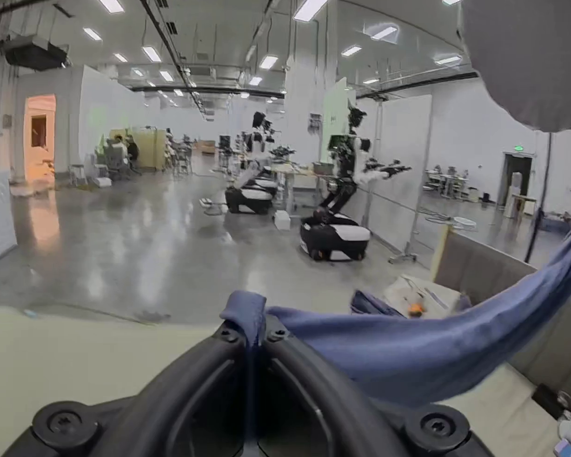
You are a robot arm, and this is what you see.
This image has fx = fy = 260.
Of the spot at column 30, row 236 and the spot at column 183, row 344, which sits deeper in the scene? spot at column 30, row 236
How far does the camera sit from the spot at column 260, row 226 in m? 3.5
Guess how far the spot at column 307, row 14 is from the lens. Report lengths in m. 3.5
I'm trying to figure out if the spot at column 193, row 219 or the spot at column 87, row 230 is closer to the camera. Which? spot at column 87, row 230
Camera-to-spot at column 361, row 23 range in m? 5.6
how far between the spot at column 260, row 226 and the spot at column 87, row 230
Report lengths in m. 2.3
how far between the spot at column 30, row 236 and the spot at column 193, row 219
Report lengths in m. 2.2
